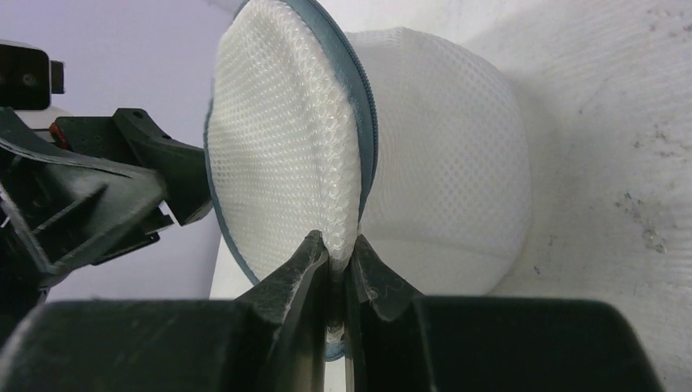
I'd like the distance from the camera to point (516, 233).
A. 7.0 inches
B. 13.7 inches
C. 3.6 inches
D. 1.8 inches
A

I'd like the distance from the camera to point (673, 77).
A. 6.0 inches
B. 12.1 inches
A

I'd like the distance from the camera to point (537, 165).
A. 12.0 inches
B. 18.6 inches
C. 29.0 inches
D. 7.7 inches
D

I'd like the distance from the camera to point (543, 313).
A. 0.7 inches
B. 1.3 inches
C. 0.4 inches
B

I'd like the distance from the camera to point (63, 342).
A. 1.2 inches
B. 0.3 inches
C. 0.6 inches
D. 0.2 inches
A

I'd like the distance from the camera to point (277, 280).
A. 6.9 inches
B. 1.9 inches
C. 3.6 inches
C

